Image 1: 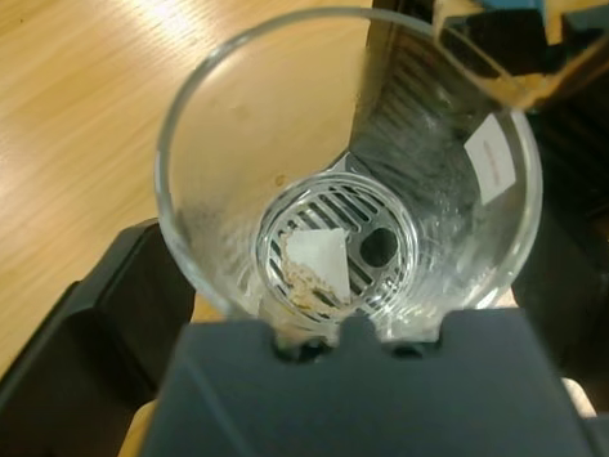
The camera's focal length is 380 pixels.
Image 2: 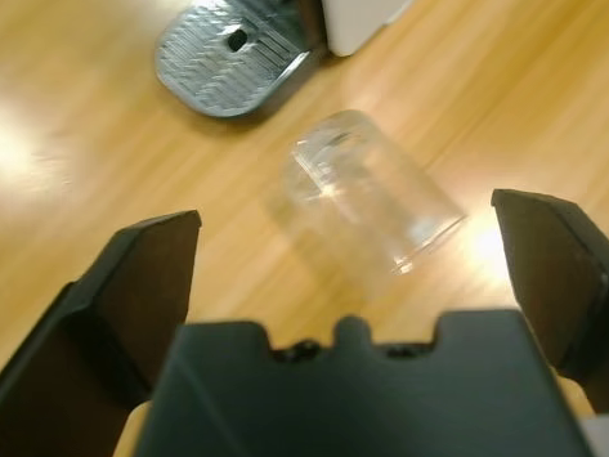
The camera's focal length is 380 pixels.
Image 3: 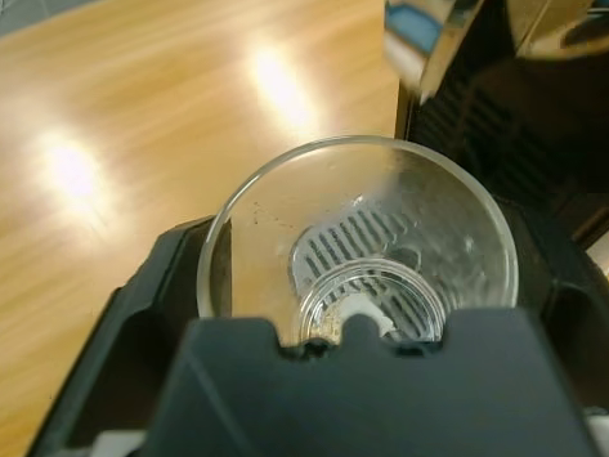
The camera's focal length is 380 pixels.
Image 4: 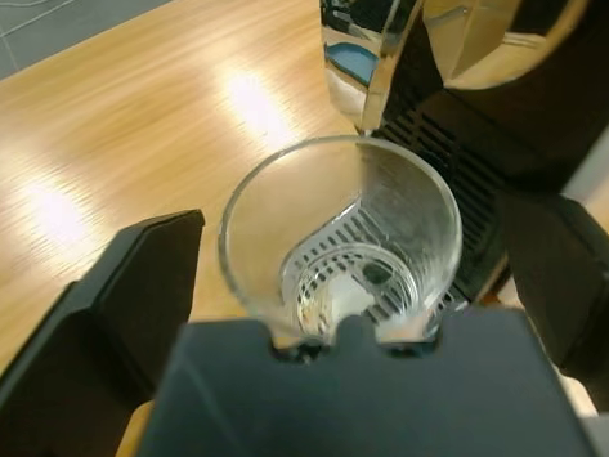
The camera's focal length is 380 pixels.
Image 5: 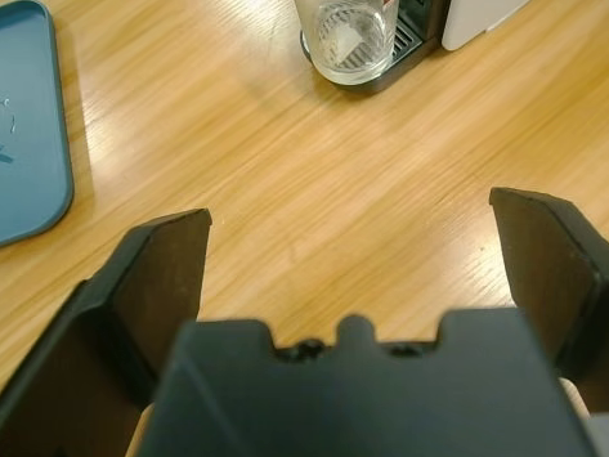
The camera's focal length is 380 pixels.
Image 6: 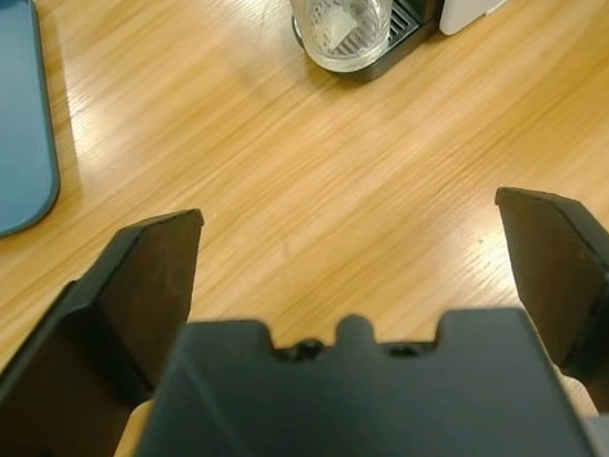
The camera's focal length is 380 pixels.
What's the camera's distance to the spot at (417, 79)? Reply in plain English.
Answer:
I'd estimate 30.1 cm.
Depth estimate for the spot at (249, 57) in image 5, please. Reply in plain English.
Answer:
About 34.7 cm.
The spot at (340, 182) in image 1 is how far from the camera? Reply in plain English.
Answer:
The depth is 15.2 cm.
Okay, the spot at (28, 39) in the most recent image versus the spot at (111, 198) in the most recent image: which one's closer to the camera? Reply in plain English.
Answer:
I'd say the spot at (111, 198) in the most recent image.
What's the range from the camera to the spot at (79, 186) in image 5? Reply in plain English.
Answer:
The camera is 33.7 cm from the spot at (79, 186) in image 5.
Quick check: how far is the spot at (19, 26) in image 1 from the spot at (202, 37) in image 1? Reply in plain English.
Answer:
Roughly 9.3 cm.
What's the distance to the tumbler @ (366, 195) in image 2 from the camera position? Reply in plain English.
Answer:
Roughly 24.7 cm.
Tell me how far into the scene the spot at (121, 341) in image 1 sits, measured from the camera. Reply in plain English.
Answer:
About 8.0 cm from the camera.
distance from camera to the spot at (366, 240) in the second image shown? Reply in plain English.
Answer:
The camera is 24.1 cm from the spot at (366, 240) in the second image shown.
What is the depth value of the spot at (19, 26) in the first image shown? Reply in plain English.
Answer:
It's about 21.4 cm away.
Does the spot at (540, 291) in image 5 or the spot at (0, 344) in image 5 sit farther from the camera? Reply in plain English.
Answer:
The spot at (0, 344) in image 5 is deeper.
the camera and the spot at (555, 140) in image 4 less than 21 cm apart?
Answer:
Yes
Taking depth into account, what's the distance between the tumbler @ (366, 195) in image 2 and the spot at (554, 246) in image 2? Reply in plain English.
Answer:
~16.8 cm
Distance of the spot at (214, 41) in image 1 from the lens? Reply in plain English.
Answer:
Close to 21.2 cm.
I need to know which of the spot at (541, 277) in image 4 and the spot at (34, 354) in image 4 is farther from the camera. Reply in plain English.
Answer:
Farther: the spot at (541, 277) in image 4
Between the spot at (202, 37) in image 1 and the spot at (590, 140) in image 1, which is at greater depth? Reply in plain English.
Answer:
The spot at (202, 37) in image 1 is more distant.
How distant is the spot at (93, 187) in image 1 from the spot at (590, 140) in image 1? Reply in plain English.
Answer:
roughly 19.2 cm
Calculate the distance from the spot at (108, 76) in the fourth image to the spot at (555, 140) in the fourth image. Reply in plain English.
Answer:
Roughly 36.4 cm.
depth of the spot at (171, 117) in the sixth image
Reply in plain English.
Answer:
I'd say 32.7 cm.
